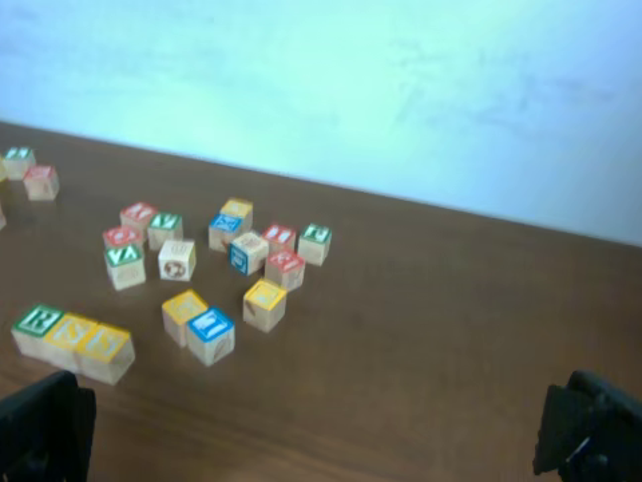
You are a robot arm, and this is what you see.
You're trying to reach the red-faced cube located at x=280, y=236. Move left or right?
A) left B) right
A)
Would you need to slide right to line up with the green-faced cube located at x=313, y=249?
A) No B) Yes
B)
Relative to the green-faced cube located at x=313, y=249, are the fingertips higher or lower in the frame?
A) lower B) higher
A)
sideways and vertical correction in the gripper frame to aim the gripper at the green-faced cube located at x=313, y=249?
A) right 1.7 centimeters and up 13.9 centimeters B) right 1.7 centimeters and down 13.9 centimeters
B)
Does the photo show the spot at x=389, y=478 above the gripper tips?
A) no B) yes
A)
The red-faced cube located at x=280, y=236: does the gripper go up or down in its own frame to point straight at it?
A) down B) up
A)
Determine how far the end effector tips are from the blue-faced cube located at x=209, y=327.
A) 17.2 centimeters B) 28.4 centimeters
B)
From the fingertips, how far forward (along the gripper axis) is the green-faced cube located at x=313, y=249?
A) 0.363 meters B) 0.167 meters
A)
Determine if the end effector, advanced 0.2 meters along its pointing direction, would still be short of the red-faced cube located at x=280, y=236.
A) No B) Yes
B)
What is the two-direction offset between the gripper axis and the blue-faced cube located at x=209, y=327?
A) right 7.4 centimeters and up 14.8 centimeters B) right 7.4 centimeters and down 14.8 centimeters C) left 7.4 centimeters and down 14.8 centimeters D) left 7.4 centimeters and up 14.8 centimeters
C)
